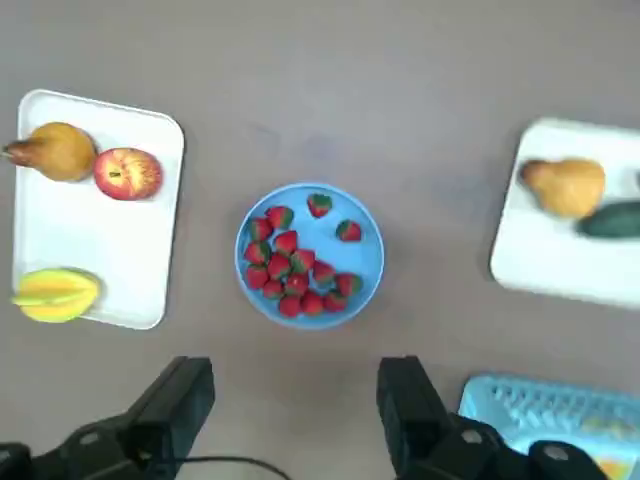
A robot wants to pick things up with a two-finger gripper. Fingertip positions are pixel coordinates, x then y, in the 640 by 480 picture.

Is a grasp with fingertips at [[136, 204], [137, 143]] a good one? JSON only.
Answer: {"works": true}

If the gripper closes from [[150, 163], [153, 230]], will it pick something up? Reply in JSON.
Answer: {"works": false, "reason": "finger_hits_object"}

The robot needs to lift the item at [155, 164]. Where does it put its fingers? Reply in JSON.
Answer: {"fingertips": [[126, 139], [135, 207]]}

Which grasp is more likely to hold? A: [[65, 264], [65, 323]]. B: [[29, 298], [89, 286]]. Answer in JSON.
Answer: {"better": "A", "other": "slips"}

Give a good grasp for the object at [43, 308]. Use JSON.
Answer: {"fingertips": [[60, 324], [63, 263]]}

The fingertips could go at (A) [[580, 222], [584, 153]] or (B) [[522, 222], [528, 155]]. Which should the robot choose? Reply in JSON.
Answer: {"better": "A", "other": "slips"}

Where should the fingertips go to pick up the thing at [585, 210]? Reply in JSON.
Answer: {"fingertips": [[557, 223], [569, 152]]}

